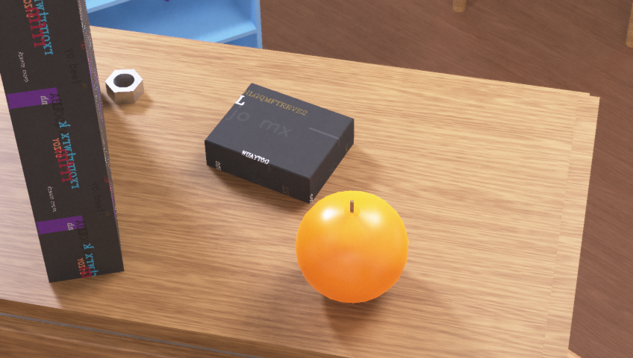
**Estimate the camera's range to the box seen at (280, 142). Round it.**
1.07 m.

**Quick one: depth of point (263, 344)? Round it.**
0.98 m.

**Which is nearer to the camera, would you say: point (350, 56) or point (524, 107)?**
Point (524, 107).

**closer one? point (89, 89) / point (334, 28)**
Point (89, 89).

**I'd like the distance from the camera to the nut seen at (123, 80). Round it.**
1.16 m.

